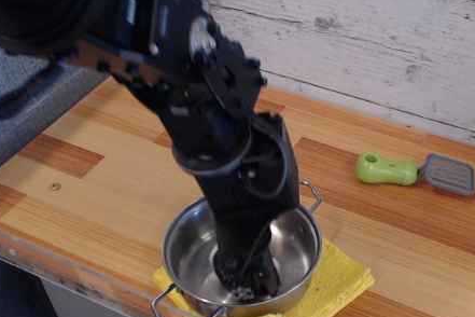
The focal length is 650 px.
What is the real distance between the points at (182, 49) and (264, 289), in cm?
17.4
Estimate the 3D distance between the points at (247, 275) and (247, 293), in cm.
1.0
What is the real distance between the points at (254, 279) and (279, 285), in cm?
3.0
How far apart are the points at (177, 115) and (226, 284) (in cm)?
10.6
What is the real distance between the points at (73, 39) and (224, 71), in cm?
9.2
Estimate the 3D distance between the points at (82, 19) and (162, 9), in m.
0.05
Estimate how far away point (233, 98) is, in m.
0.29
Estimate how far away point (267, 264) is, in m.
0.35
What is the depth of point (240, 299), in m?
0.38
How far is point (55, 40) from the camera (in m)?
0.19
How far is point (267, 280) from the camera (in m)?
0.35
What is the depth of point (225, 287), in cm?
36.0
